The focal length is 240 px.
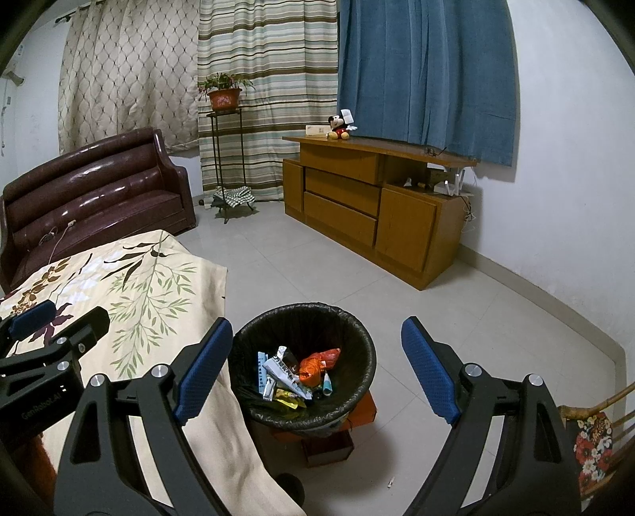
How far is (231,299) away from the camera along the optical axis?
1183 millimetres

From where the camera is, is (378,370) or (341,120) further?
(341,120)

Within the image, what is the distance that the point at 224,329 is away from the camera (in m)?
0.105

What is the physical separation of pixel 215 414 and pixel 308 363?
250 millimetres

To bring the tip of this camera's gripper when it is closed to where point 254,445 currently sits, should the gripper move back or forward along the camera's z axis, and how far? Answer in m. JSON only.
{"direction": "forward", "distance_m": 0.065}

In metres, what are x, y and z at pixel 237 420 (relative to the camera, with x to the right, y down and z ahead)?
(-0.087, 0.179, 0.212)

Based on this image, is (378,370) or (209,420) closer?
(209,420)

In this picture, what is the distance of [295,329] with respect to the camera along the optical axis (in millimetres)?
472

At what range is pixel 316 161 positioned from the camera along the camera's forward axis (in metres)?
1.504

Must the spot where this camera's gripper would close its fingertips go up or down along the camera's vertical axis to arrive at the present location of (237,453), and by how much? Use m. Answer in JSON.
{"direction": "down", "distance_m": 0.153}

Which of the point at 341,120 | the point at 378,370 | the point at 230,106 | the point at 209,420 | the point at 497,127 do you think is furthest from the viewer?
the point at 230,106

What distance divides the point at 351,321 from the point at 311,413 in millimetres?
174

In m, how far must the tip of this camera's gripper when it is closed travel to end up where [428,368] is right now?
0.063

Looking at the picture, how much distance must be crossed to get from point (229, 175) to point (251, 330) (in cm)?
206.2

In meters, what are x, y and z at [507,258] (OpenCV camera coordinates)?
(1.205, 0.014, 1.213)

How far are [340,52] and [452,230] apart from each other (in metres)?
1.686

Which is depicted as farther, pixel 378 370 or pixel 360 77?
pixel 360 77

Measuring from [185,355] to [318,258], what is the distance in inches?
56.71

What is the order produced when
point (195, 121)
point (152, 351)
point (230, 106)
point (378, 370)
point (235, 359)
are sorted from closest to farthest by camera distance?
point (152, 351) → point (235, 359) → point (378, 370) → point (230, 106) → point (195, 121)

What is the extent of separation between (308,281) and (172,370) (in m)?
1.259

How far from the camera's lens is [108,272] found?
0.368 meters

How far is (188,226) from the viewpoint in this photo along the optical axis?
1871 mm

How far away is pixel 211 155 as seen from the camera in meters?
2.118

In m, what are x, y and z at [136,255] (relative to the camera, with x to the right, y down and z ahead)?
(-0.406, -0.003, 0.441)

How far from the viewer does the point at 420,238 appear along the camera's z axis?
1.123 metres

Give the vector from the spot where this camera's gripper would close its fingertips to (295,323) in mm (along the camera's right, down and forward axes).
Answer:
(-44, 96, 340)

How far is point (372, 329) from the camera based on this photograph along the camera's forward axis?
1025 millimetres
